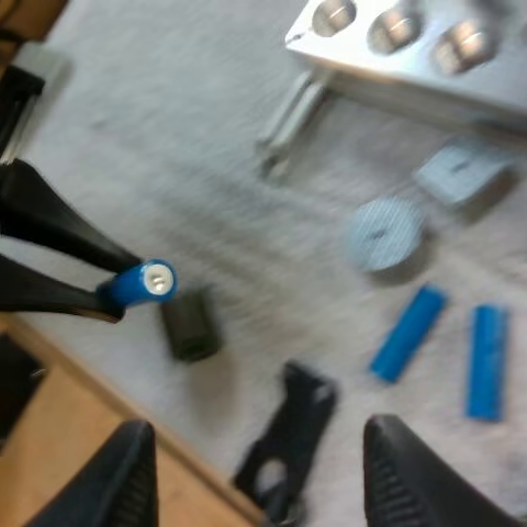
Question: Looking from the black bracket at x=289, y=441 in the image, is the blue cylinder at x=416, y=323 up or down?
A) down B) up
Answer: B

Question: The blue cylinder doesn't move. Which way, right or left, does the black bracket need to travel in the image to reach it?
A) right B) left
Answer: A

Question: Compared with 33 mm, is the blue cylinder wider?
A) Yes B) No
Answer: B

